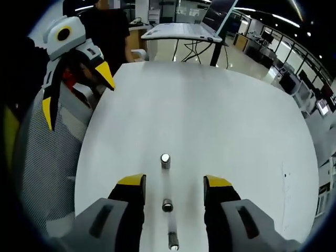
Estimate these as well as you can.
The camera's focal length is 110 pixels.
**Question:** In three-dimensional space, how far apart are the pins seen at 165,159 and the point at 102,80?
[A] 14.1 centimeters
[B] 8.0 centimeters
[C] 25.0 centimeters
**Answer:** A

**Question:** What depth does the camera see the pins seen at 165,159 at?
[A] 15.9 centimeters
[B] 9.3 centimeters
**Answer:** A

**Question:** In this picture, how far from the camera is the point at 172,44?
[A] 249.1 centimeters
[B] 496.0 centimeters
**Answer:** A

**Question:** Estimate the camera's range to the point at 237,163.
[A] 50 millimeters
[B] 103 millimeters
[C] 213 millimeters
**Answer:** C

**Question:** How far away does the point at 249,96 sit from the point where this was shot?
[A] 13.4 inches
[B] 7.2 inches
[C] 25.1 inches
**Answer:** A

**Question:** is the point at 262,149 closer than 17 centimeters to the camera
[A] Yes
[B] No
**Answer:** B

